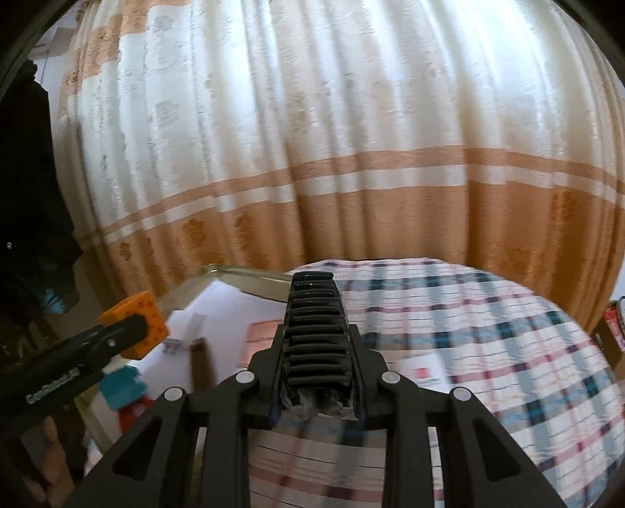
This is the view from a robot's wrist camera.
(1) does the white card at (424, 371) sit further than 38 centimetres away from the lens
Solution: Nope.
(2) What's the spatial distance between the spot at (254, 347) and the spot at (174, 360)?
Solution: 10.7 centimetres.
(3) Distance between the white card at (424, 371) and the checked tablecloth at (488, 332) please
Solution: 11.2 centimetres.
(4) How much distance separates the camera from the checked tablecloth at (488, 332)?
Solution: 21.0 centimetres.
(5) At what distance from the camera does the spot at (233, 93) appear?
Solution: 40.6 centimetres.
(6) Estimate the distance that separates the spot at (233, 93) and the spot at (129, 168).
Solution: 39.0 centimetres.
